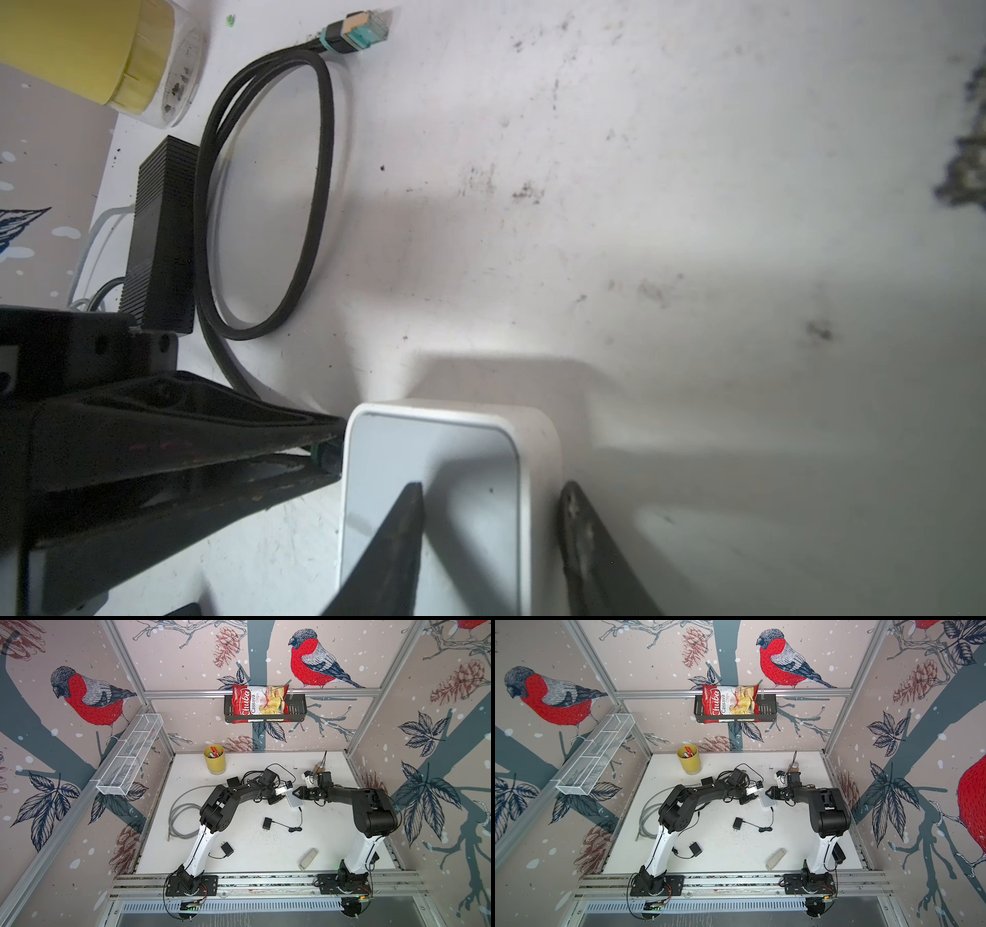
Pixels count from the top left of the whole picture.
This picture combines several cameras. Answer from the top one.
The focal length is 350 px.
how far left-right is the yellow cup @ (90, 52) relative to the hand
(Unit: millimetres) 320 mm to the left
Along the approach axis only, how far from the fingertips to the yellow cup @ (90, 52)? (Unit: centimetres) 27.5 cm
